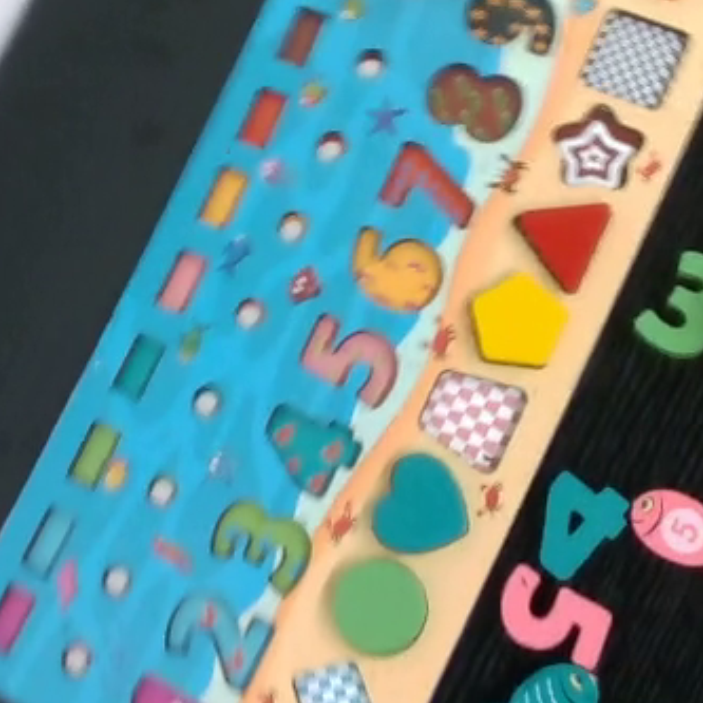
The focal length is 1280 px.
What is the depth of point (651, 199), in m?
0.483
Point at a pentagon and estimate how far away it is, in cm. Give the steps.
Location: (520, 315)
Opposite edges: (473, 319), (566, 319)
Size in the image = 566 − 473 = 93 px
Physical size ≈ 3.4 cm
Depth = focal length × physical size ÷ size in the image = 1280 × 3.4 ÷ 93 = 46.8 cm
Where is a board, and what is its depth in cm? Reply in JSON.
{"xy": [110, 383], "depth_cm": 51.5}
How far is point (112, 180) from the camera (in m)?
0.542
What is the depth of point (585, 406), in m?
0.466
